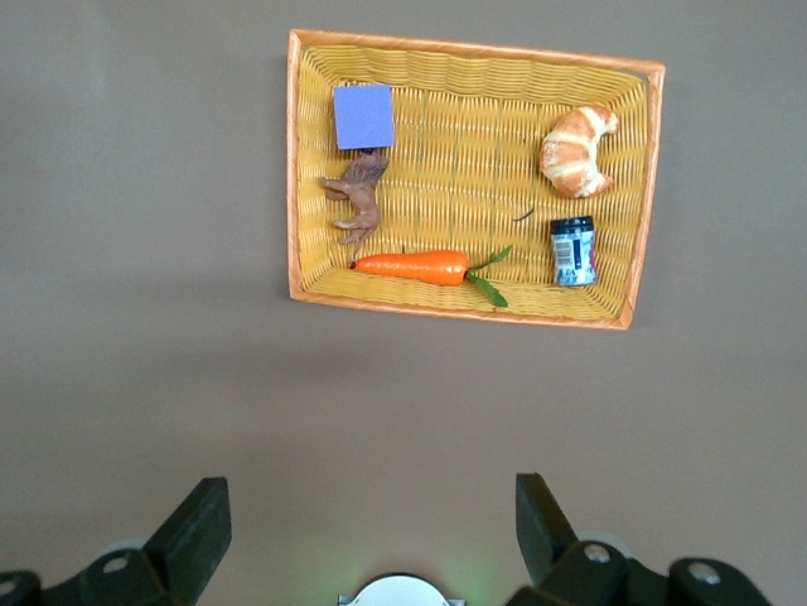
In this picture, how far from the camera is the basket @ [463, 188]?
0.584 meters
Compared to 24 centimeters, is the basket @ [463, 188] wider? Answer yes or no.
Yes
